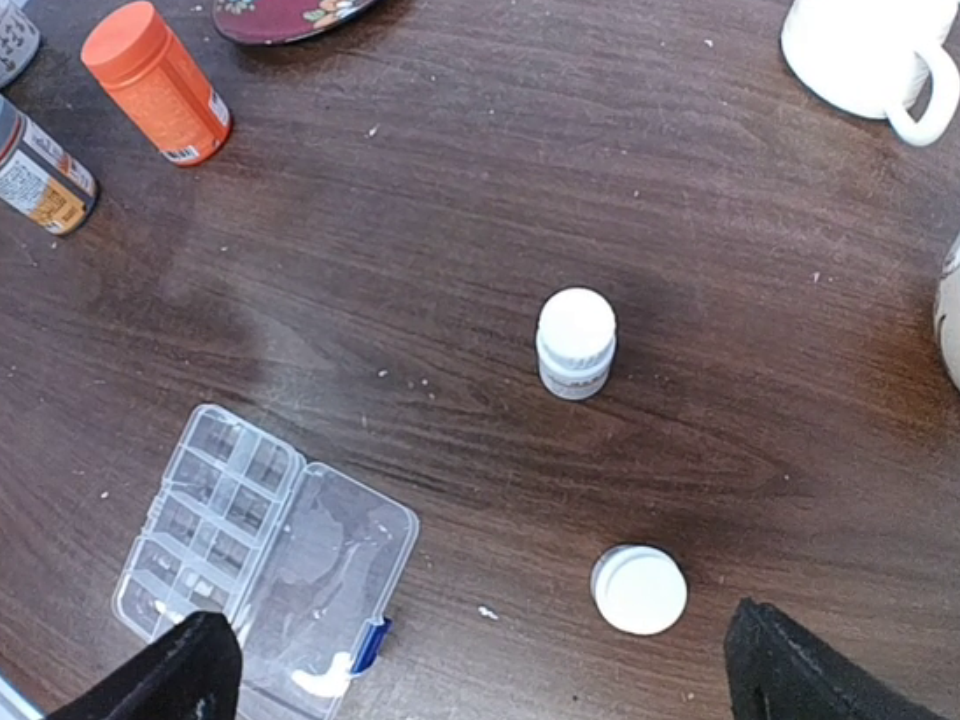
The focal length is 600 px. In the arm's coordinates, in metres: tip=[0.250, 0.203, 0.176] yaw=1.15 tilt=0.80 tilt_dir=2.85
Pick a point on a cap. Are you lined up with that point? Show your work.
Cap: at (575, 321)
Spot straight below the gripper: (531, 594)
Gap right in the picture: about 0.024 m
Gap up in the picture: about 0.104 m
Picture right, in the arm's axes = (cos(yaw), sin(yaw)) = (cos(1.15), sin(1.15)) = (0.408, 0.913)
Picture up, in the arm's axes = (-sin(yaw), cos(yaw)) = (-0.913, 0.408)
Move = gap right * picture right + gap up * picture up = 0.024 * (0.408, 0.913) + 0.104 * (-0.913, 0.408) = (-0.085, 0.064) m
Goal = tip + move = (0.250, 0.203) + (-0.085, 0.064) = (0.165, 0.267) m
Length of the move = sqrt((-0.085)^2 + 0.064^2) = 0.106 m
Lined up (within 0.02 m)? 0.106 >= 0.02, so no
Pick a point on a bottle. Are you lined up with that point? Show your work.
Bottle: at (135, 56)
Spot straight below the gripper: (531, 594)
Gap right in the picture: about -0.193 m
Gap up in the picture: about 0.259 m
Picture right, in the arm's axes = (cos(yaw), sin(yaw)) = (cos(1.15), sin(1.15)) = (0.408, 0.913)
Picture up, in the arm's axes = (-sin(yaw), cos(yaw)) = (-0.913, 0.408)
Move = gap right * picture right + gap up * picture up = -0.193 * (0.408, 0.913) + 0.259 * (-0.913, 0.408) = (-0.315, -0.071) m
Goal = tip + move = (0.250, 0.203) + (-0.315, -0.071) = (-0.065, 0.132) m
Length of the move = sqrt((-0.315)^2 + (-0.071)^2) = 0.323 m
Lined up (within 0.02 m)? 0.323 >= 0.02, so no
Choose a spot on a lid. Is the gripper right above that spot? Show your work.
Lid: at (279, 543)
Spot straight below the gripper: (531, 594)
Gap right in the picture: about -0.119 m
Gap up in the picture: about 0.022 m
Picture right, in the arm's axes = (cos(yaw), sin(yaw)) = (cos(1.15), sin(1.15)) = (0.408, 0.913)
Picture up, in the arm's axes = (-sin(yaw), cos(yaw)) = (-0.913, 0.408)
Move = gap right * picture right + gap up * picture up = -0.119 * (0.408, 0.913) + 0.022 * (-0.913, 0.408) = (-0.069, -0.100) m
Goal = tip + move = (0.250, 0.203) + (-0.069, -0.100) = (0.181, 0.103) m
Length of the move = sqrt((-0.069)^2 + (-0.100)^2) = 0.121 m
Lined up (within 0.02 m)? 0.121 >= 0.02, so no
